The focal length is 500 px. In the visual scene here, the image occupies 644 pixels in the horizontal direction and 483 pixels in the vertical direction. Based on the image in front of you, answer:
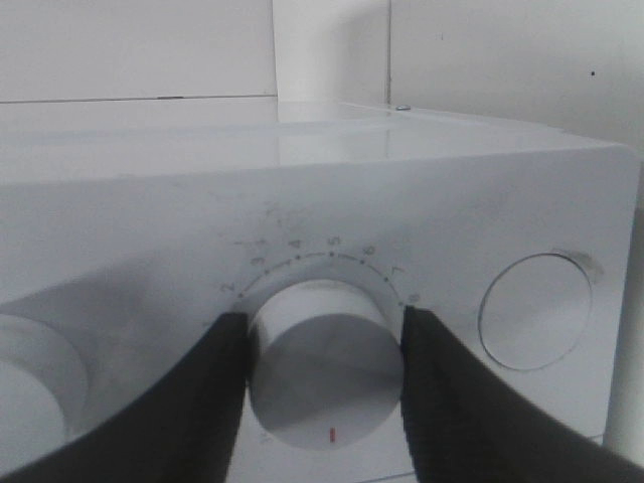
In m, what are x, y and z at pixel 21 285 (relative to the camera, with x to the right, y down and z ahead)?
(-0.067, 0.014, 0.113)

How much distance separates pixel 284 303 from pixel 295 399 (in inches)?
0.86

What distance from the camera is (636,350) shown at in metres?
0.168

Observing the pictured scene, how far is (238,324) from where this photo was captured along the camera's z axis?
4.33 inches

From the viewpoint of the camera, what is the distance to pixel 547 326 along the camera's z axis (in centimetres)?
14.6

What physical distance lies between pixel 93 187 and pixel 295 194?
0.045 meters

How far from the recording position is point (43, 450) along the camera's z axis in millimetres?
107

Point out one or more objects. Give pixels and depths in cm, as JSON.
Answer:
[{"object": "round button", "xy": [533, 313], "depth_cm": 14.4}, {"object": "white timer knob", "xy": [320, 386], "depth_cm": 11.5}]

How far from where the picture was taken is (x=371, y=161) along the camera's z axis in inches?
4.91

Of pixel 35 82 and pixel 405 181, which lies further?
pixel 35 82

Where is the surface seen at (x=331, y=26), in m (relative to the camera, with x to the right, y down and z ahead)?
(0.010, -0.207, 0.535)

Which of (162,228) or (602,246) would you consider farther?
(602,246)

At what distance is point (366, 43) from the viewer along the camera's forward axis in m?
0.429

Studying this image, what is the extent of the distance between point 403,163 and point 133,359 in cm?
8.2

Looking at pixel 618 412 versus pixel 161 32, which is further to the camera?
pixel 161 32

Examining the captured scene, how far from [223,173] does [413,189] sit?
47 mm

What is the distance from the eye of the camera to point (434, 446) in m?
0.094

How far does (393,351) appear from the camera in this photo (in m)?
0.117
